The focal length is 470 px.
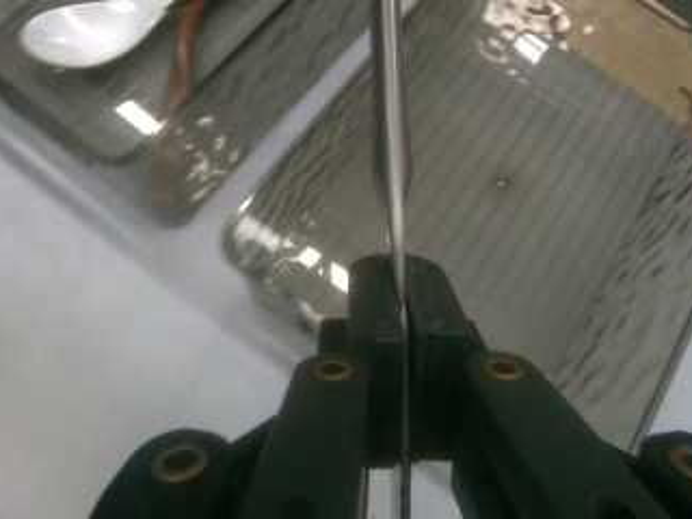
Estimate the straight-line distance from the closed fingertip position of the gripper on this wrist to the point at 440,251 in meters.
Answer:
0.14

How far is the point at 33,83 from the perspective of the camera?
0.800 feet

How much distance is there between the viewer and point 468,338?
0.251 ft

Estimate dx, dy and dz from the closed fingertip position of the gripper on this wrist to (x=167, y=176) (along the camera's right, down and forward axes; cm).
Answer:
(-8.1, -4.0, 7.5)

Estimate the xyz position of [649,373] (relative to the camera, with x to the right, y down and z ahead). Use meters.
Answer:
(0.114, 0.043, 0.175)

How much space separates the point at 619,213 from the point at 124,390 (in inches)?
10.69

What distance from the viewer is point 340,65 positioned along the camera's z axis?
0.862 ft

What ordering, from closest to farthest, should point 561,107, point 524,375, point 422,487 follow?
1. point 524,375
2. point 422,487
3. point 561,107

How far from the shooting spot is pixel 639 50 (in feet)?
0.93

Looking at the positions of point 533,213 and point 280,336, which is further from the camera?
point 533,213

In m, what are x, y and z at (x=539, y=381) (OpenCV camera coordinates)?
(0.028, 0.018, 0.067)

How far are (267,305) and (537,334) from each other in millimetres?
137

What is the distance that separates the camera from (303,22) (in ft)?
0.67

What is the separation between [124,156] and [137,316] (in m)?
0.09

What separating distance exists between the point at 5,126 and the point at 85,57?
0.184 feet

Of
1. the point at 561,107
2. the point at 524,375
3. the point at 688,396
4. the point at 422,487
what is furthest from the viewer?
the point at 561,107

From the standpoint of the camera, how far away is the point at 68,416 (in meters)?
0.21

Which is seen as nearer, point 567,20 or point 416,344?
point 416,344

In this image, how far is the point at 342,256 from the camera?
9.35 inches

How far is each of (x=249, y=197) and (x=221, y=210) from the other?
3.20 inches

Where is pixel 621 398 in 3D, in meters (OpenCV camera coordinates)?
(0.108, 0.054, 0.181)

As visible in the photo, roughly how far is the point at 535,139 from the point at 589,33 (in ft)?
0.28

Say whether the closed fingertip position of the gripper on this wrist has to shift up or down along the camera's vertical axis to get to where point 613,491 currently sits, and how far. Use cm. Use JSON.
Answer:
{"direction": "down", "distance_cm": 1.7}

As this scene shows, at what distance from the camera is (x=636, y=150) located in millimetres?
271

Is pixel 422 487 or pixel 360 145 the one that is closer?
pixel 422 487

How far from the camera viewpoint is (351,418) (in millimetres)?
60

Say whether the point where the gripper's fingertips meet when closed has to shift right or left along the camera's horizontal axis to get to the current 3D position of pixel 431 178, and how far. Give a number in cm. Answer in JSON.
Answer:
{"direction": "right", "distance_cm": 3.6}
